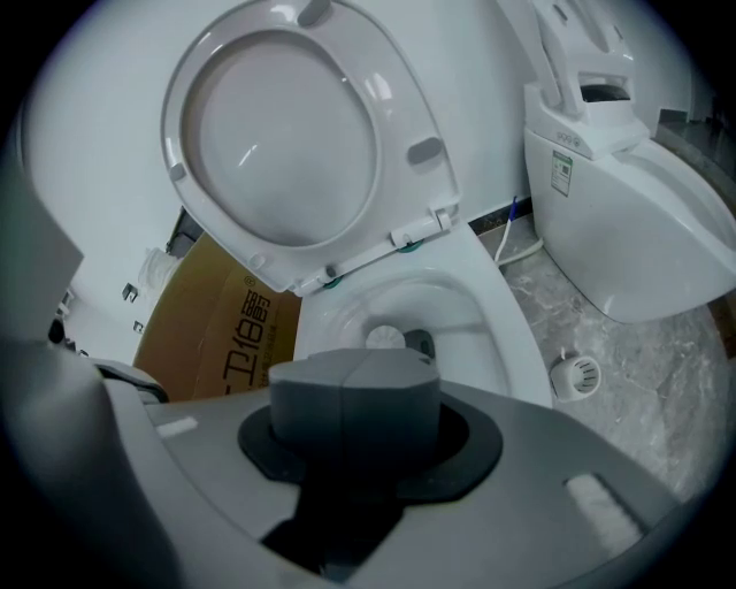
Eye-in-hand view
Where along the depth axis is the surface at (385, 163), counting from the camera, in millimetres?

168 millimetres.

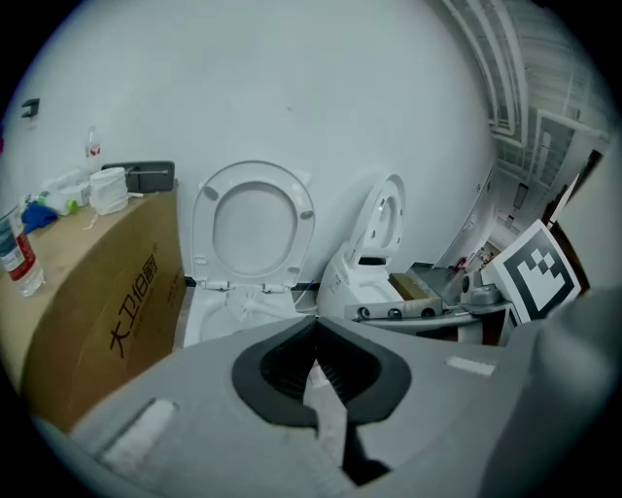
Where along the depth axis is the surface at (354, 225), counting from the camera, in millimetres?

926 millimetres.

